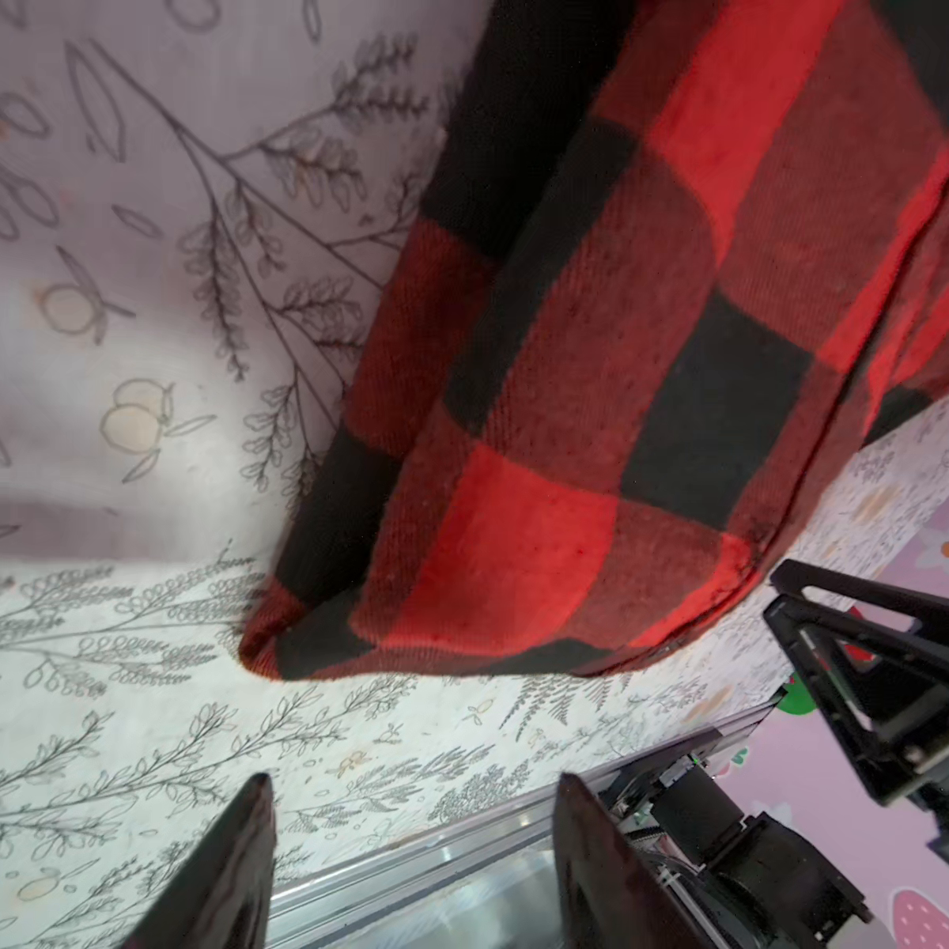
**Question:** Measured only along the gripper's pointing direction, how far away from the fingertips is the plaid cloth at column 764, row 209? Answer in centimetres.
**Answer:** Roughly 3.8 centimetres.

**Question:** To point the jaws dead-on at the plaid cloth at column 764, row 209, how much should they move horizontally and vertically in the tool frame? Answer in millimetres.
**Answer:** Right by 60 millimetres, up by 88 millimetres.

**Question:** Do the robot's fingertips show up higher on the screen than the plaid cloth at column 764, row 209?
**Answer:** No.

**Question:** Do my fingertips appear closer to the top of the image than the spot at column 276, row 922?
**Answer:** Yes.

